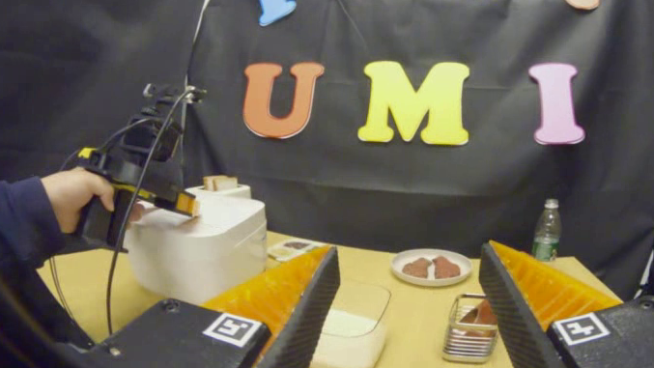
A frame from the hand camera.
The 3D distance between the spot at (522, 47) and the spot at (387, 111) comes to 20.2 inches.
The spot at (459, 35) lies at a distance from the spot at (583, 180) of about 27.2 inches.
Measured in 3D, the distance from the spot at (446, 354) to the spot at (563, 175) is 29.4 inches.
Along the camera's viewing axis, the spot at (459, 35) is 33.0 inches out.
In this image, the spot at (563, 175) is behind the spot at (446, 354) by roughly 15.2 inches.
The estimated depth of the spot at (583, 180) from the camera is 28.8 inches.
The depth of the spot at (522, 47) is 29.7 inches.
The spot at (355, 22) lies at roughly 37.4 inches from the camera.
